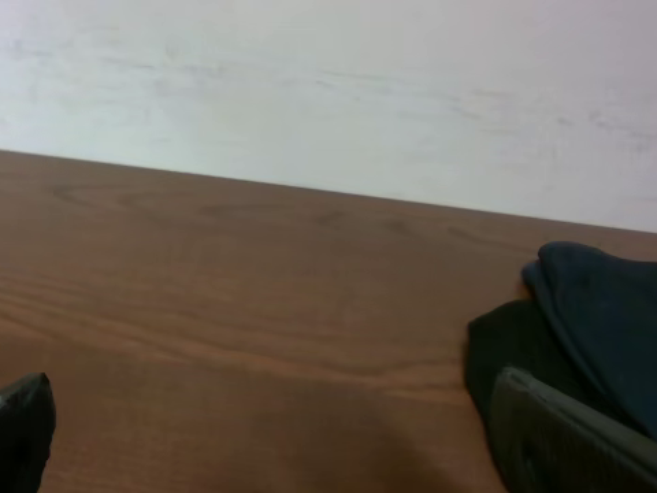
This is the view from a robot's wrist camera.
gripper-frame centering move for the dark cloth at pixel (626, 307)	right 282 mm, down 119 mm
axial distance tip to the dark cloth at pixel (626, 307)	227 mm
